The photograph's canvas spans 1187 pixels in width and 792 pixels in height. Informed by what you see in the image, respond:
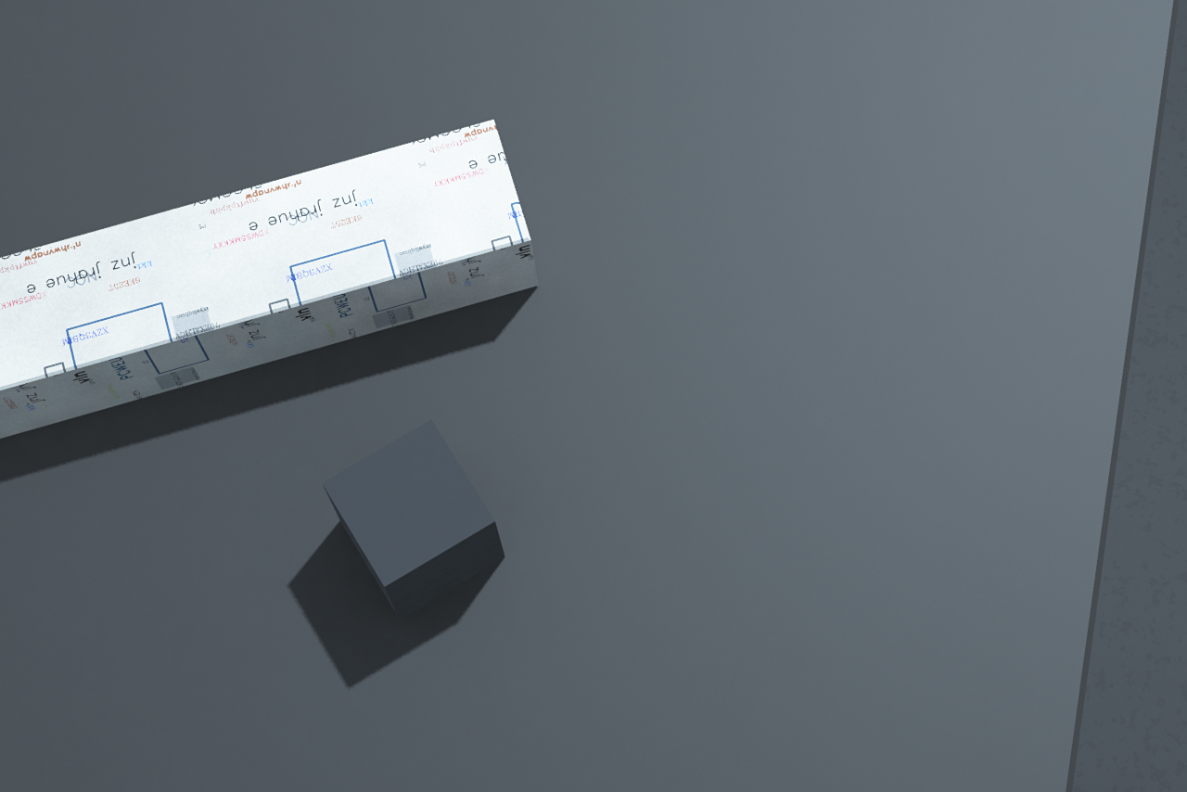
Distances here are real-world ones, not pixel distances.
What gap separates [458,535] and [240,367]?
0.338ft

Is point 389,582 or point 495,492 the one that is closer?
point 389,582

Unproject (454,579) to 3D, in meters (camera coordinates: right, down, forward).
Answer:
(-0.041, 0.054, 0.713)

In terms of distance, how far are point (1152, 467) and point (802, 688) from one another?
829mm

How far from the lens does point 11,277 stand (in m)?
0.720

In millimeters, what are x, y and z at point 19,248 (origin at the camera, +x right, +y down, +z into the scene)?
(-182, -47, 764)

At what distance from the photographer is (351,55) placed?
2.567 feet

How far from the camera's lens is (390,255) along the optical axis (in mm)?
718

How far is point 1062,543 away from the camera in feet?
2.349

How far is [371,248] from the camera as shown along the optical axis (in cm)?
71.9

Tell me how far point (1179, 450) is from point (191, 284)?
35.77 inches

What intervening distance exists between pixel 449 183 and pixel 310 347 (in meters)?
0.069

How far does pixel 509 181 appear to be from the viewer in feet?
2.376

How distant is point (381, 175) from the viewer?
0.727 metres

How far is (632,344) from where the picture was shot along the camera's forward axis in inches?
29.28

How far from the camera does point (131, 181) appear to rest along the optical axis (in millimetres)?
770

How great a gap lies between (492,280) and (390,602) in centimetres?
10.5

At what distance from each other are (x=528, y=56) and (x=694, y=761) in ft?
0.776

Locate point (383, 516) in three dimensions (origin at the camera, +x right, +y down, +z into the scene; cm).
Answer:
(-6.0, 3.4, 69.0)
